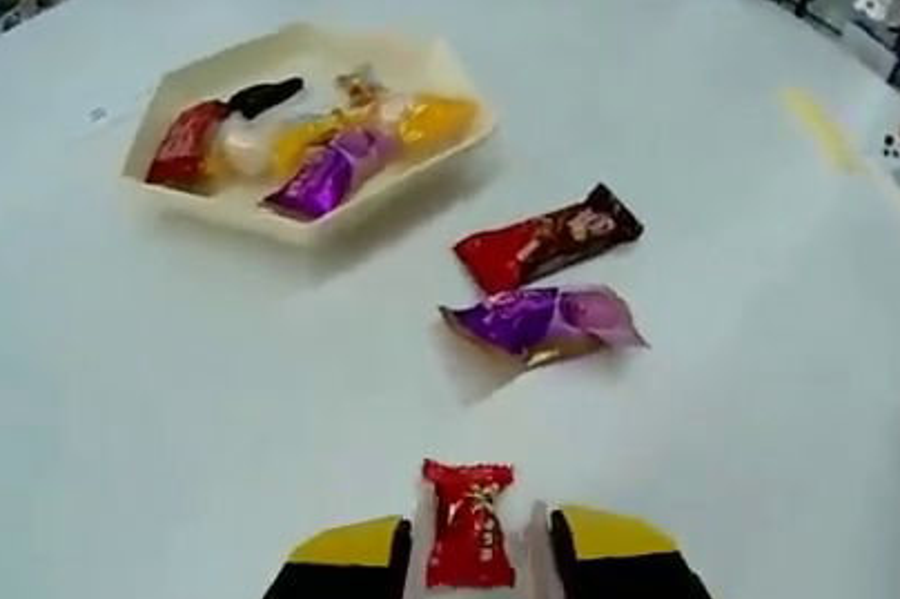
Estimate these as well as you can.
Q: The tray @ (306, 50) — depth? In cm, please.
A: 30.2
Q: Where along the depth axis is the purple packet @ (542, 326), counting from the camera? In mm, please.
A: 184
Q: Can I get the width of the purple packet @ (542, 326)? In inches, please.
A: 1.2
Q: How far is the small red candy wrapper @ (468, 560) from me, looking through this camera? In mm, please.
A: 140
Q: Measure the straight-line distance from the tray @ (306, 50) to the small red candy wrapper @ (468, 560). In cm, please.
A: 33.8
